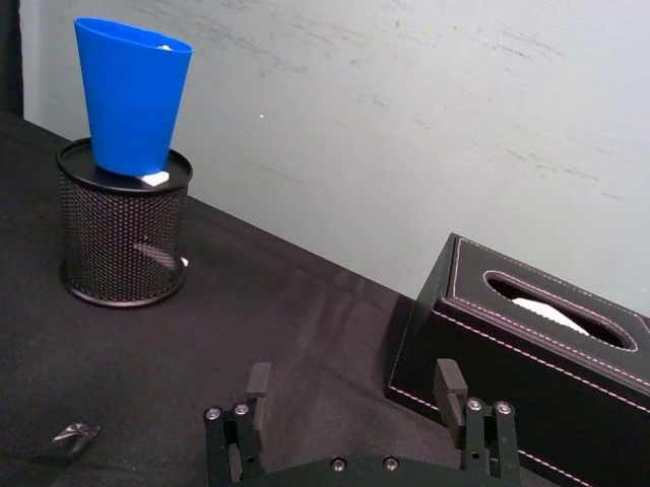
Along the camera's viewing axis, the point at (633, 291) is 0.644 m out.
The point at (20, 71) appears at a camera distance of 0.788 m.
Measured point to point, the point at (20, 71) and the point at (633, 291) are 1.192 m apart.
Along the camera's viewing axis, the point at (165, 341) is 0.277 m out.
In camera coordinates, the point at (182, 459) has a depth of 0.214 m.
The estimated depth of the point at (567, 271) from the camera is 0.663 m.
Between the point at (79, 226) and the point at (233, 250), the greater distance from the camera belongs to the point at (233, 250).
